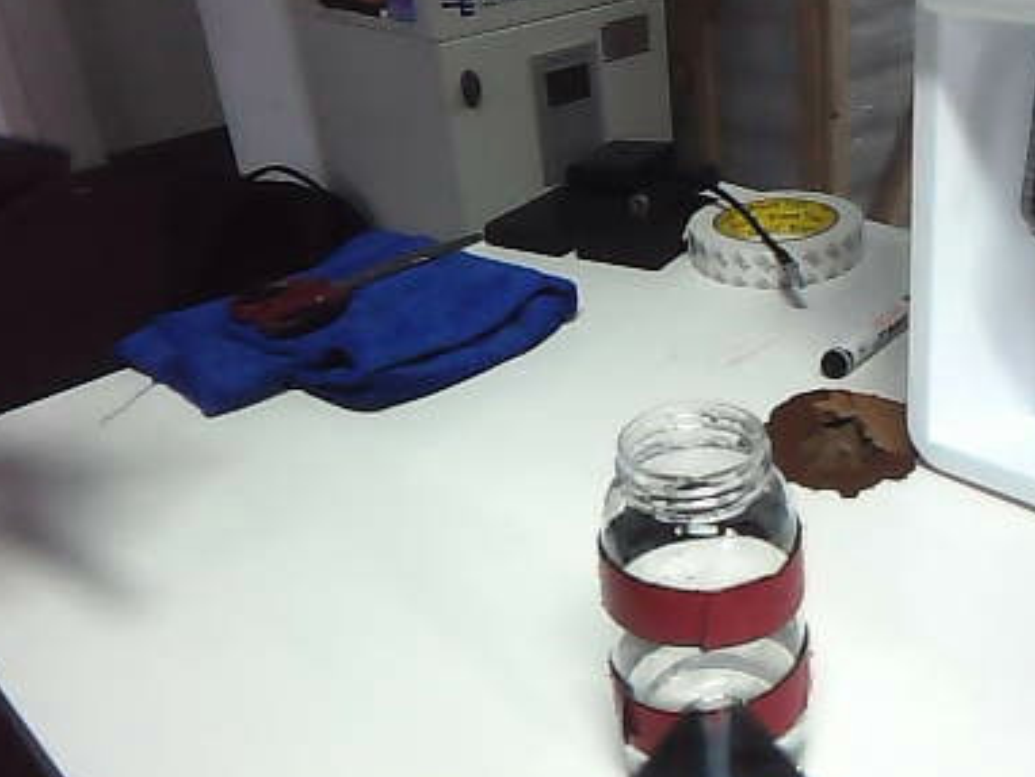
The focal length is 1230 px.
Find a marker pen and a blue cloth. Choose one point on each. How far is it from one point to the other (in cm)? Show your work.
Marker pen: pixel (843, 358), depth ≈ 66.8 cm
Blue cloth: pixel (440, 323), depth ≈ 69.8 cm
Offset across the image ≈ 22.6 cm
Depth offset = 69.8 − 66.8 = 3.0 cm
Straight-line distance = √(offset across the image² + depth offset²) = √(22.6² + 3.0²) = 22.8 cm
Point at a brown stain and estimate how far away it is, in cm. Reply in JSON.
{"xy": [843, 439], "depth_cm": 61.1}
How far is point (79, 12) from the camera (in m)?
3.462
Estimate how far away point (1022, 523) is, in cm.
53.6
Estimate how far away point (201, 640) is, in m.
0.511
